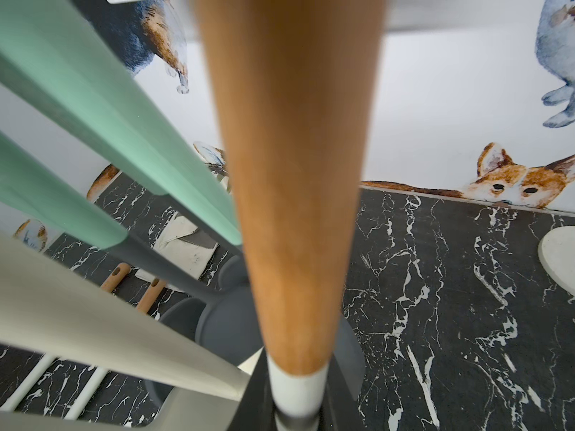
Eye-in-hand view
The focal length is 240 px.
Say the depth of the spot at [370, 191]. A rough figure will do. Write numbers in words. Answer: Forty-eight centimetres
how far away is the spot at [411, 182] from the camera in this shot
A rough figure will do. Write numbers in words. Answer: Forty-seven centimetres
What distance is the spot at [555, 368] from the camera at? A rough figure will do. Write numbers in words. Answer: Twenty-seven centimetres
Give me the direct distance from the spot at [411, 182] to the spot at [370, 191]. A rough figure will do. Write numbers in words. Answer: Eight centimetres
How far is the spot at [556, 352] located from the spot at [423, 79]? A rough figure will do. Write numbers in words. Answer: Thirty-eight centimetres
